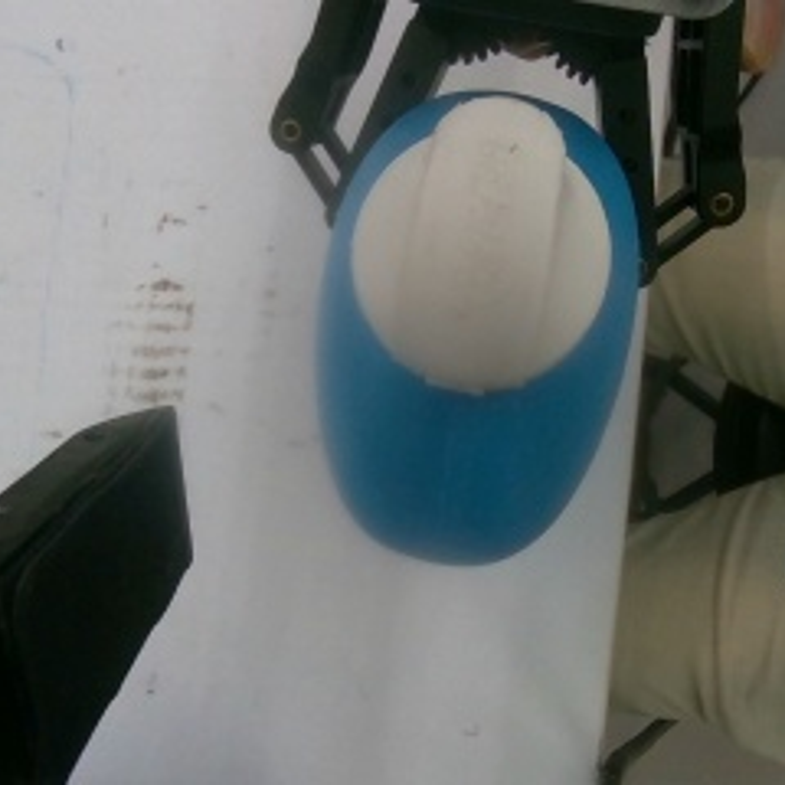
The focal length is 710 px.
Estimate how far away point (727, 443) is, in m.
0.580
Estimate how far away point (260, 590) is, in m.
0.352
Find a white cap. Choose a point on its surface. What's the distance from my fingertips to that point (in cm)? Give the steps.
Where the fingertips would meet: at (482, 435), depth ≈ 11.2 cm
White cap: at (479, 246), depth ≈ 8.9 cm
Forward = object depth − fingertip depth = 8.9 − 11.2 = -2.3 cm
Right of the fingertips ≈ -0.3 cm
Down from the fingertips ≈ -2.5 cm
Total distance = √(forward² + right² + down²) = √((-2.3)² + (-0.3)² + (-2.5)²) = 3.4 cm
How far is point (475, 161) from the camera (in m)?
0.088
